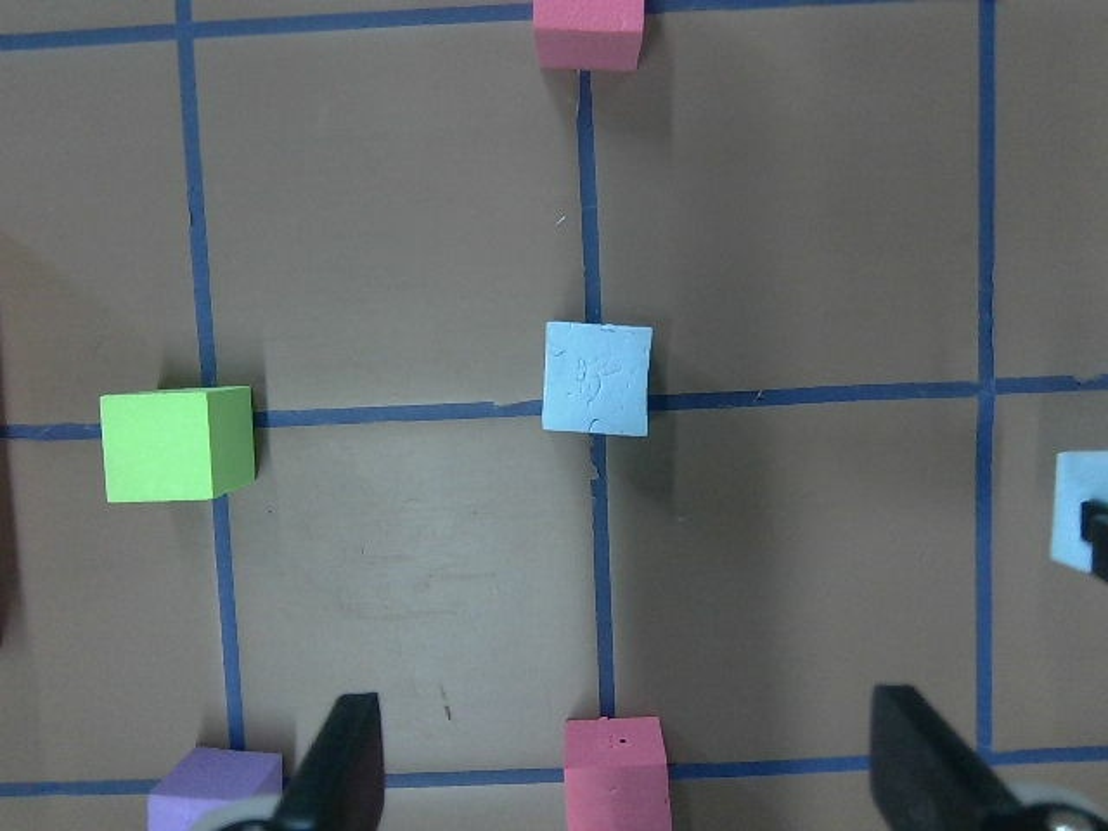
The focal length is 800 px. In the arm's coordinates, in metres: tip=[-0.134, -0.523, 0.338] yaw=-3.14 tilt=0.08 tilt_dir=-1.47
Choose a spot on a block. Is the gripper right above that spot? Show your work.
Block: pixel (179, 445)
Spot straight below the gripper: (588, 491)
Error right in the image ≈ -0.232 m
Error up in the image ≈ 0.037 m
Image right, in the arm's axes = (cos(yaw), sin(yaw)) = (cos(-3.14), sin(-3.14)) = (-1.000, -0.002)
Image up, in the arm's axes = (-sin(yaw), cos(yaw)) = (0.002, -1.000)
Move = error right × image right + error up × image up = -0.232 × (-1.000, -0.002) + 0.037 × (0.002, -1.000) = (0.232, -0.037) m
Target = tip + move = (-0.134, -0.523) + (0.232, -0.037) = (0.098, -0.560) m
Length of the move = √(0.232² + (-0.037)²) = 0.235 m
Lined up (within 0.02 m)? 0.235 ≥ 0.02, so no
